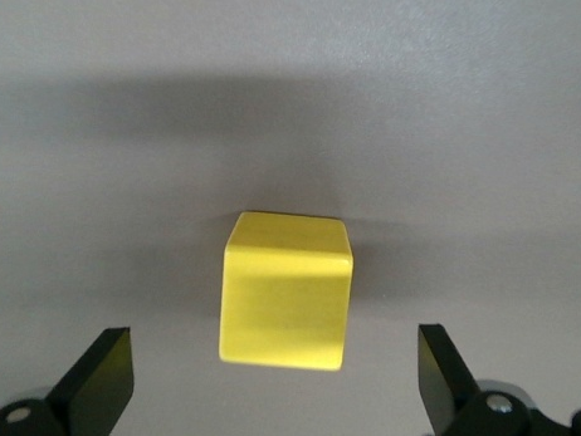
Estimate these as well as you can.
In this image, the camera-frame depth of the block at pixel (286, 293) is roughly 19.3 cm.
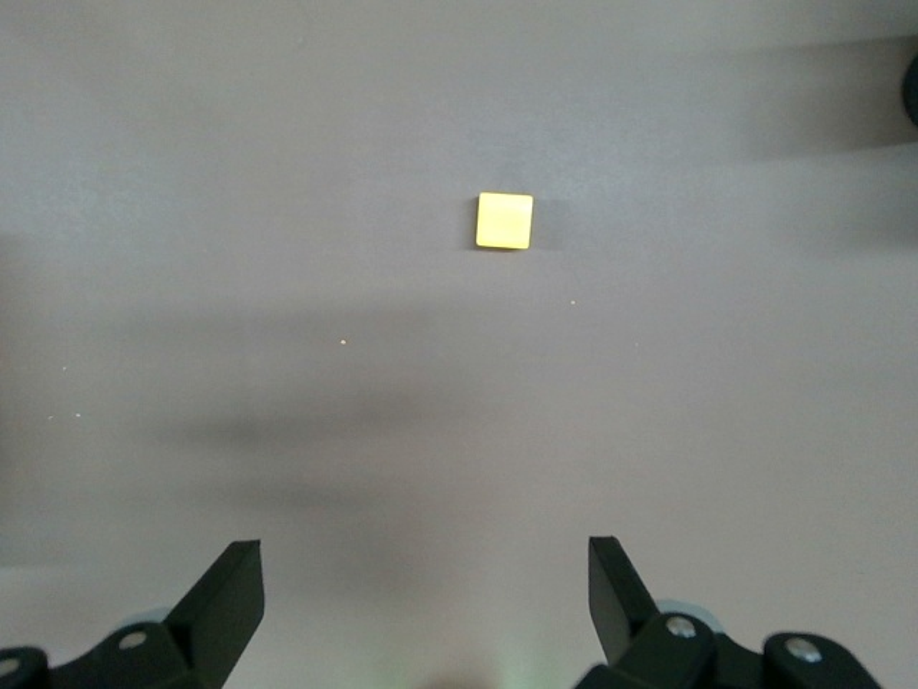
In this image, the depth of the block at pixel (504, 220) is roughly 52.4 cm.
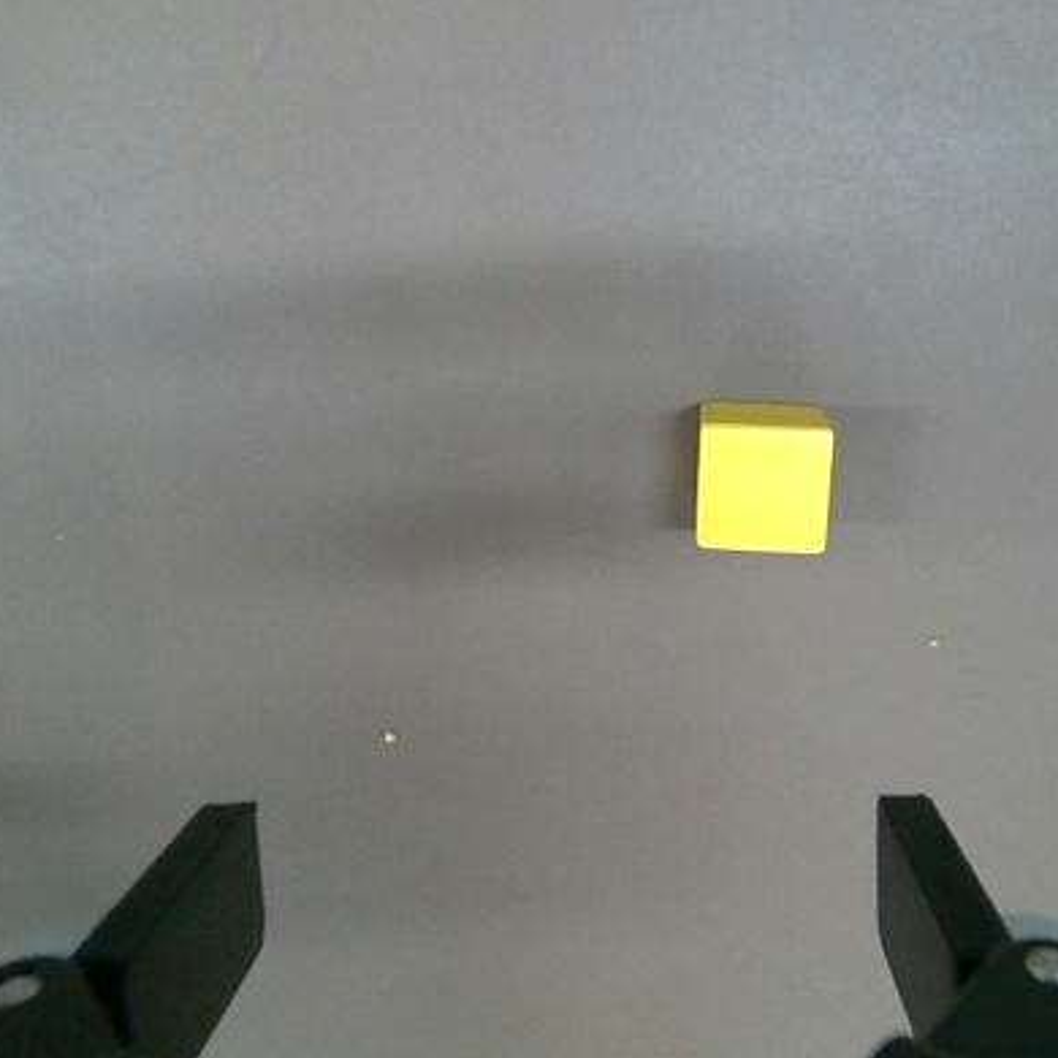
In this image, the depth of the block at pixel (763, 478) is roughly 39.9 cm.
